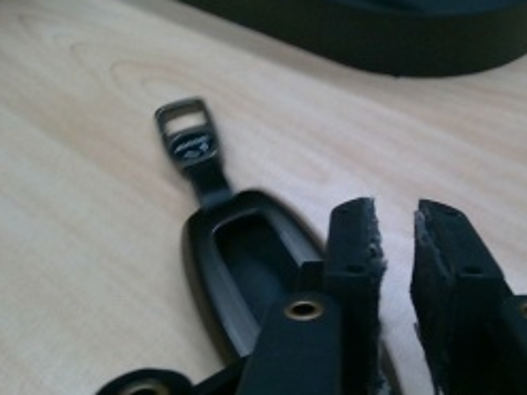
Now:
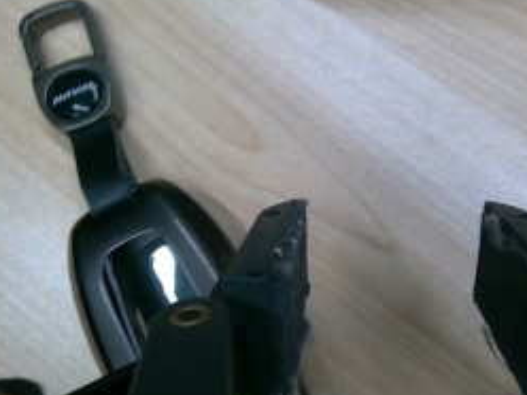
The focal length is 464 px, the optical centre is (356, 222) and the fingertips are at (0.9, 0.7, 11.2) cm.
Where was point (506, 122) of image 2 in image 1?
[516, 160]
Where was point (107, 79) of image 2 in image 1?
[214, 138]
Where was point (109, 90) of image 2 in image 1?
[216, 143]
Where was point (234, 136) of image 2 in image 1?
[308, 175]
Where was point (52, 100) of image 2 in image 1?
[174, 150]
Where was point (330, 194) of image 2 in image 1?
[385, 209]
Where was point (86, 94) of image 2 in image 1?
[199, 144]
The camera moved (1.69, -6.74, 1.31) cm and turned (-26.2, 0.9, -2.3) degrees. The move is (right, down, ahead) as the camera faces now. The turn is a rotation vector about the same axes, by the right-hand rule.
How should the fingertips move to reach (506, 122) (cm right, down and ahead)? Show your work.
In image 1: (516, 160)
Lens distortion: small
Without the rotation = (516, 160) rotated by (26.2, -0.9, 2.3) degrees = (545, -79)
Shift in y = -79 - 122 = -201 px
Pixels from centre = -79 - 222 = -301 px
Depth = (focal length × move down - pixels from centre × move ahead) / shift = (464 × (-6.74) - (-301) × 1.31) / (-201) = (-3127.36 - (-394.31)) / (-201) = -2733.05 / (-201) = 13.6 cm
Right of the camera = (x - centre x) × depth / focal length = (506 - 356) × 13.6 / 464 = 4.4 cm
Down from the camera = (y - centre y) × depth / focal length = (122 - 222) × 13.6 / 464 = -2.9 cm
Offset = (right, down, depth) - fingertips = (4.4, -2.9, 13.6) - (0.9, 0.7, 11.2) = (3.5, -3.6, 2.4) cm
Between the fingers? no
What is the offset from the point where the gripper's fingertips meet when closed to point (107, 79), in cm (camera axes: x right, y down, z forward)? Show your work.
In image 1: (214, 138)
Lens distortion: small
Without the rotation = (214, 138) rotated by (26.2, -0.9, 2.3) degrees = (182, -130)
Shift in y = -130 - 79 = -209 px
Pixels from centre = -130 - 222 = -352 px
Depth = (focal length × move down - pixels from centre × move ahead) / shift = (464 × (-6.74) - (-352) × 1.31) / (-209) = (-3127.36 - (-461.12)) / (-209) = -2666.24 / (-209) = 12.8 cm
Right of the camera = (x - centre x) × depth / focal length = (107 - 356) × 12.8 / 464 = -6.9 cm
Down from the camera = (y - centre y) × depth / focal length = (79 - 222) × 12.8 / 464 = -3.9 cm
Offset = (right, down, depth) - fingertips = (-6.9, -3.9, 12.8) - (0.9, 0.7, 11.2) = (-7.8, -4.6, 1.6) cm
Between the fingers? no
